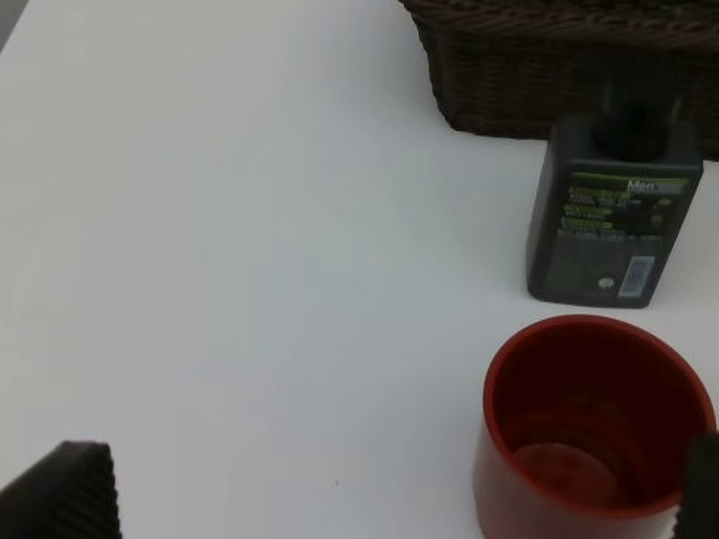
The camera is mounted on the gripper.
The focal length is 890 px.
Q1. Estimate how far from the lens pixel 635,28 is.
[a] 427 millimeters [b] 1391 millimeters [c] 770 millimeters
A1. [a] 427 millimeters

Q2. Would pixel 679,206 be farther from the viewpoint than pixel 158,295?
[a] No [b] Yes
A2. [a] No

Q3. Does pixel 199,152 lie farther from the camera than pixel 640,145?
[a] No [b] Yes
A3. [b] Yes

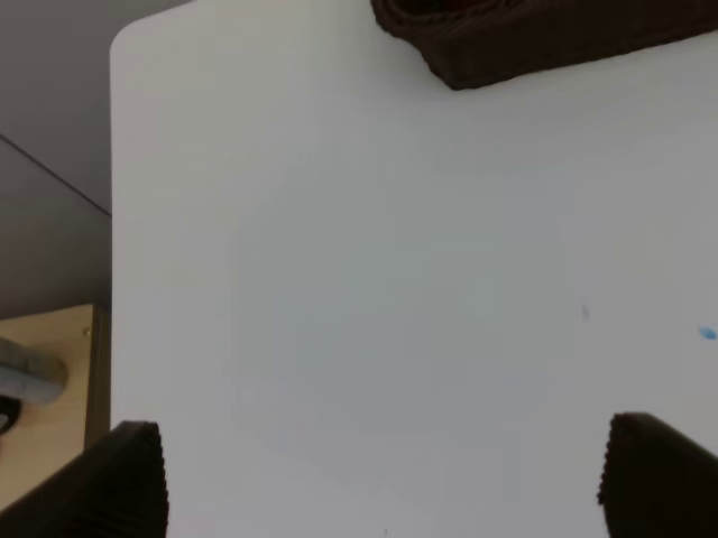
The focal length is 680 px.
Q4. Estimate how far from the lens pixel 116,212 is.
[a] 880 millimeters [b] 576 millimeters
A4. [b] 576 millimeters

Q5. Would pixel 120,46 be farther from the viewpoint than pixel 454,176?
[a] No [b] Yes
A5. [b] Yes

Q6. Does pixel 528,242 lie farther from the camera than pixel 246,47?
[a] Yes [b] No
A6. [b] No

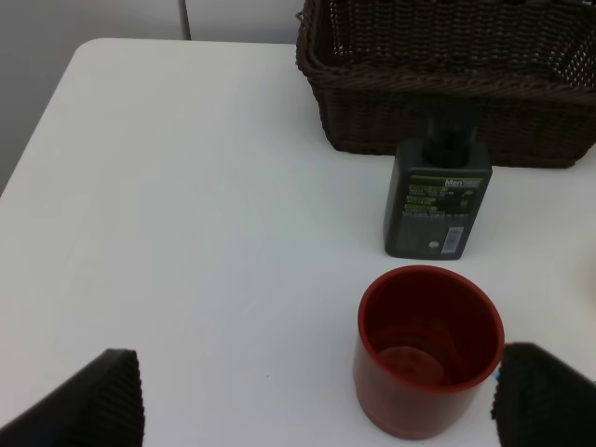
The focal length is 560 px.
Q7. Estimate how far from the lens pixel 404,348 is.
[a] 394 millimeters [b] 186 millimeters [c] 837 millimeters [d] 88 millimeters
A7. [a] 394 millimeters

Q8. Would pixel 236,386 be farther from the viewpoint than pixel 184,165?
[a] Yes [b] No
A8. [b] No

Q9. Does pixel 590,428 lie farther from the camera than pixel 583,146?
[a] No [b] Yes
A9. [a] No

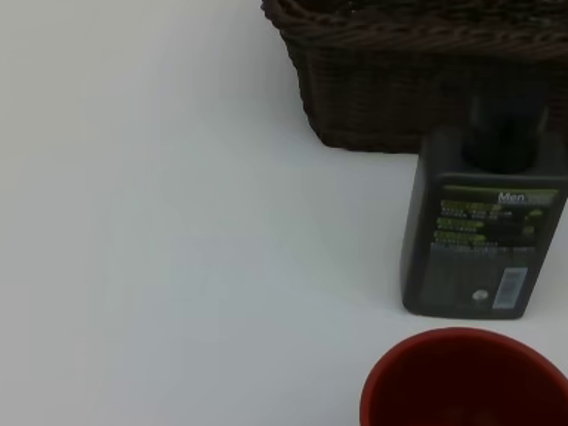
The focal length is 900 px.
Q10. Estimate how far from the lens pixel 286,244 is.
[a] 256 millimeters [b] 924 millimeters [c] 486 millimeters
A10. [c] 486 millimeters

Q11. Would pixel 468,339 be farther from the viewpoint than pixel 429,34?
[a] Yes [b] No
A11. [b] No

Q12. Does pixel 397,212 lie farther from the camera than pixel 363,377?
[a] Yes [b] No
A12. [a] Yes

